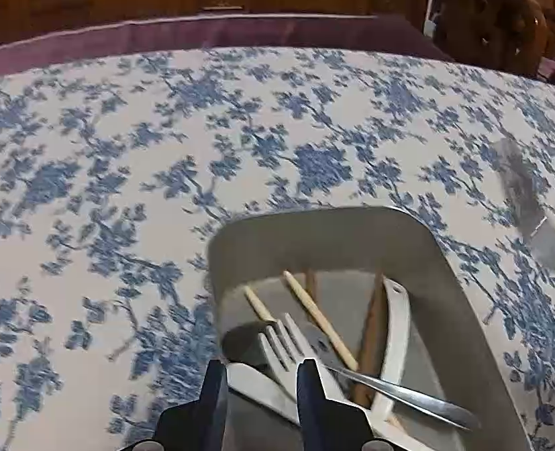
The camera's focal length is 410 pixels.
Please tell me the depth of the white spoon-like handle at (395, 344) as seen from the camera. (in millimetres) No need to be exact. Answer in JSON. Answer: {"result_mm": 199}
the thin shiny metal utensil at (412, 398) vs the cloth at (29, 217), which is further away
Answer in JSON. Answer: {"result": "cloth"}
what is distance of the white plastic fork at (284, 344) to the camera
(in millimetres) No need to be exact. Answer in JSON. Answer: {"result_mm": 204}
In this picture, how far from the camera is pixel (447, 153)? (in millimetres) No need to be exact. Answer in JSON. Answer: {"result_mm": 379}
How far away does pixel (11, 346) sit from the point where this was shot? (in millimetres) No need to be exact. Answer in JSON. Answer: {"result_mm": 202}
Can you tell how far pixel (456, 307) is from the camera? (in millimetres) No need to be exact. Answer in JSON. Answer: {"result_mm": 195}
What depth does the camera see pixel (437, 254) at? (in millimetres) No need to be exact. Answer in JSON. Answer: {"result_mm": 211}
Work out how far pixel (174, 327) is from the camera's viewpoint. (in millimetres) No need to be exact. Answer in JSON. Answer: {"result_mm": 223}
